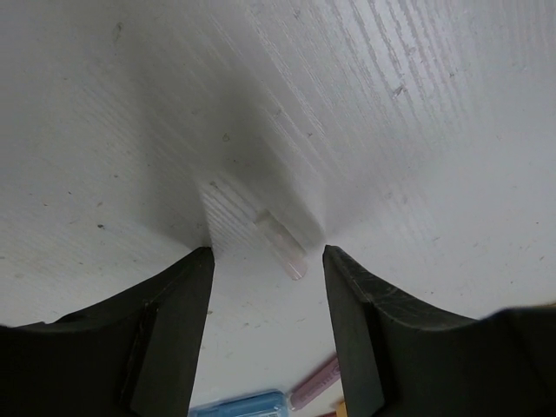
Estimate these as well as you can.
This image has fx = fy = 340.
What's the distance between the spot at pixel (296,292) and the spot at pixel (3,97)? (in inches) 5.5 inches.
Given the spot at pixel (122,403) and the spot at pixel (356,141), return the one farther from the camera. The spot at pixel (356,141).
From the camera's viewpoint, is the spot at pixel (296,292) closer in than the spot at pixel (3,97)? No.
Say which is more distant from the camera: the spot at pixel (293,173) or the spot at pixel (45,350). The spot at pixel (293,173).
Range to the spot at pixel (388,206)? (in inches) 5.8 inches.
